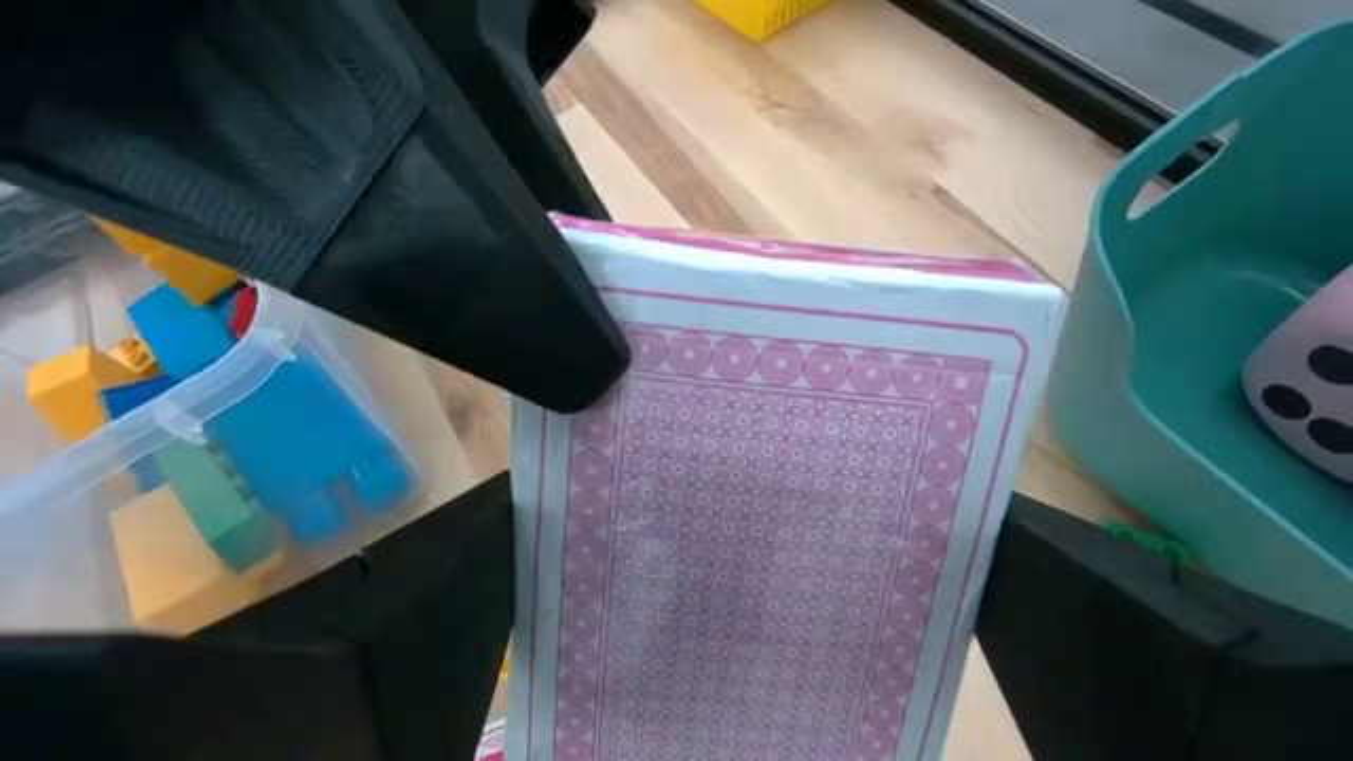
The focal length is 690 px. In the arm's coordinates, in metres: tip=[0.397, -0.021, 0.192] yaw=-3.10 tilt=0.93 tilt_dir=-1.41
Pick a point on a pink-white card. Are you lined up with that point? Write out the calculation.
Pink-white card: at (764, 504)
Spot straight below the gripper: (743, 500)
Offset right in the picture ≈ 0.004 m
Offset up in the picture ≈ -0.008 m
Picture right, in the arm's axes = (cos(yaw), sin(yaw)) = (cos(-3.10), sin(-3.10)) = (-0.999, -0.042)
Picture up, in the arm's axes = (-sin(yaw), cos(yaw)) = (0.042, -0.999)
Move = offset right × picture right + offset up × picture up = 0.004 × (-0.999, -0.042) + (-0.008) × (0.042, -0.999) = (-0.004, 0.008) m
New position = tip + move = (0.397, -0.021) + (-0.004, 0.008) = (0.393, -0.013) m
Length of the move = √((-0.004)² + 0.008²) = 0.009 m
Lined up (within 0.02 m)? 0.009 < 0.02, so yes
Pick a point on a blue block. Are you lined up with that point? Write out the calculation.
Blue block: at (180, 328)
Spot straight below the gripper: (743, 500)
Offset right in the picture ≈ -0.315 m
Offset up in the picture ≈ 0.184 m
Picture right, in the arm's axes = (cos(yaw), sin(yaw)) = (cos(-3.10), sin(-3.10)) = (-0.999, -0.042)
Picture up, in the arm's axes = (-sin(yaw), cos(yaw)) = (0.042, -0.999)
Move = offset right × picture right + offset up × picture up = -0.315 × (-0.999, -0.042) + 0.184 × (0.042, -0.999) = (0.322, -0.171) m
New position = tip + move = (0.397, -0.021) + (0.322, -0.171) = (0.719, -0.192) m
Length of the move = √(0.322² + (-0.171)²) = 0.365 m
Lined up (within 0.02 m)? 0.365 ≥ 0.02, so no
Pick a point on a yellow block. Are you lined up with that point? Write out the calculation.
Yellow block: at (191, 275)
Spot straight below the gripper: (743, 500)
Offset right in the picture ≈ -0.306 m
Offset up in the picture ≈ 0.209 m
Picture right, in the arm's axes = (cos(yaw), sin(yaw)) = (cos(-3.10), sin(-3.10)) = (-0.999, -0.042)
Picture up, in the arm's axes = (-sin(yaw), cos(yaw)) = (0.042, -0.999)
Move = offset right × picture right + offset up × picture up = -0.306 × (-0.999, -0.042) + 0.209 × (0.042, -0.999) = (0.314, -0.196) m
New position = tip + move = (0.397, -0.021) + (0.314, -0.196) = (0.711, -0.217) m
Length of the move = √(0.314² + (-0.196)²) = 0.370 m
Lined up (within 0.02 m)? 0.370 ≥ 0.02, so no
